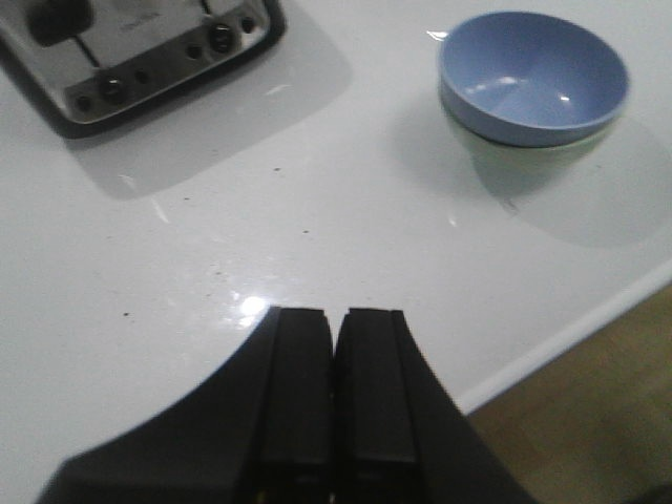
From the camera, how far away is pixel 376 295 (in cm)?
37.5

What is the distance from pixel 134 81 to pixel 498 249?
0.37 metres

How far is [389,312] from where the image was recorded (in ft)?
0.37

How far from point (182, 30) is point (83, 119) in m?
0.13

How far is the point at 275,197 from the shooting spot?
44.4cm

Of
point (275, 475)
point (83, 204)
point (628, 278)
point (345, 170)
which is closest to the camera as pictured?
point (275, 475)

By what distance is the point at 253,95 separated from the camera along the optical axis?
526 millimetres

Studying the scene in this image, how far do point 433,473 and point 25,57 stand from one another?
0.50 metres

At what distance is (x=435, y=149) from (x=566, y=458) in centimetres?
79.3

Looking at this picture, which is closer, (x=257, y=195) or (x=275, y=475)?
(x=275, y=475)

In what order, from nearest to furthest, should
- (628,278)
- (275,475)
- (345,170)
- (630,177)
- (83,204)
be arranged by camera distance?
(275,475), (628,278), (630,177), (345,170), (83,204)

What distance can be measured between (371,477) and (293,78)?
0.50 metres

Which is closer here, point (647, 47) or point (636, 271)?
point (636, 271)

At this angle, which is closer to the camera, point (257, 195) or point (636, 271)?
point (636, 271)

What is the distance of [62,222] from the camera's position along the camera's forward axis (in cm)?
47.9

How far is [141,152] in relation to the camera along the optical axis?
1.674 feet

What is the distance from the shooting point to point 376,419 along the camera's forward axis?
0.08 metres

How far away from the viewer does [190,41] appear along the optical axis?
0.50 m

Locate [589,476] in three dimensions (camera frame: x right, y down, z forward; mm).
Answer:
(457, 448, 938)

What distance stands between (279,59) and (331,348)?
0.50m

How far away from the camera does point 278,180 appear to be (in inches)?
17.93

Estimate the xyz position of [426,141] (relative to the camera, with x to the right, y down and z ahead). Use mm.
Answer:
(78, -76, 449)

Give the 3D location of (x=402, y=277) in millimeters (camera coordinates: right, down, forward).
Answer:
(49, 36, 379)
